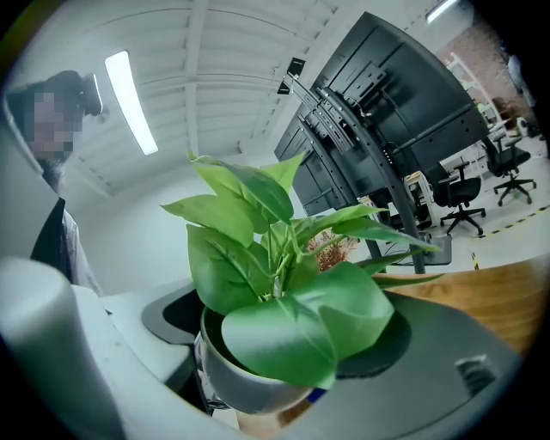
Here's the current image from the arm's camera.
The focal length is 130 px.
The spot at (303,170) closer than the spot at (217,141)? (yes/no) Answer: Yes.
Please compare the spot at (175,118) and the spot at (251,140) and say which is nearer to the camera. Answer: spot at (175,118)
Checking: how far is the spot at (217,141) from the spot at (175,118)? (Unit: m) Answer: 0.95
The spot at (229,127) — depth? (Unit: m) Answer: 2.01
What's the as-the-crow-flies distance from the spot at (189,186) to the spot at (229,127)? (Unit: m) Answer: 1.30
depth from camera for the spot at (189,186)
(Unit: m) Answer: 2.13
